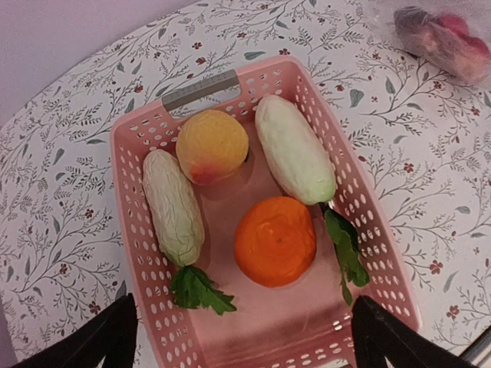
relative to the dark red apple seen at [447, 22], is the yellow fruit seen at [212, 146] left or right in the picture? Left.
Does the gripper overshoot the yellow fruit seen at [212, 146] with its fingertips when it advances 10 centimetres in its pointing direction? No.
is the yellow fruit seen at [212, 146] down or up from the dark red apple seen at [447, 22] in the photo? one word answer Down.
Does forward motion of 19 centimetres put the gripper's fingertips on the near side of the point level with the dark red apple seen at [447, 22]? Yes.
